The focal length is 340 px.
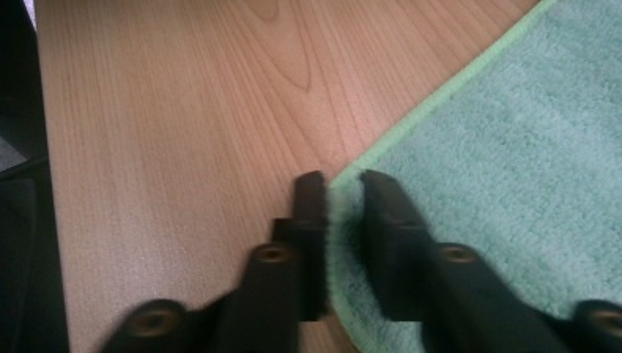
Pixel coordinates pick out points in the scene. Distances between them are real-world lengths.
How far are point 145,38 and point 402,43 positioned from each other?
0.362ft

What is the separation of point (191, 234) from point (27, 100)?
23.8cm

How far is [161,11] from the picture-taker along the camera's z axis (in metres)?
0.154

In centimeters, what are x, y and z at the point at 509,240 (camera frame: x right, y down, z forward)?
(6.5, 2.1, 11.1)

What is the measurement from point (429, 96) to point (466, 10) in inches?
2.01

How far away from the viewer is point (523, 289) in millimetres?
105

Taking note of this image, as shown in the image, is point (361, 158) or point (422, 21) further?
point (422, 21)

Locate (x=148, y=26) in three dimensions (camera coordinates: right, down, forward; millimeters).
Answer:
(-72, -66, 151)

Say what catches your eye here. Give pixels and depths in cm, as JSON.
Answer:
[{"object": "cloth", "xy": [531, 148], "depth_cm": 12.3}]

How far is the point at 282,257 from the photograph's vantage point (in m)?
0.070

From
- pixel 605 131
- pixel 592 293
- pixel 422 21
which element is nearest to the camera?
pixel 592 293

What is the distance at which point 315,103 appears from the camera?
5.26 inches

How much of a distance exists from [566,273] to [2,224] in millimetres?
218

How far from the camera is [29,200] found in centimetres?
15.9

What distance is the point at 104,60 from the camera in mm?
144

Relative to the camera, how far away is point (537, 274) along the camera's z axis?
107 millimetres

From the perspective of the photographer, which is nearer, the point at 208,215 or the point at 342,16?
the point at 208,215

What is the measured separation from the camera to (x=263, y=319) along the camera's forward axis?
0.176ft
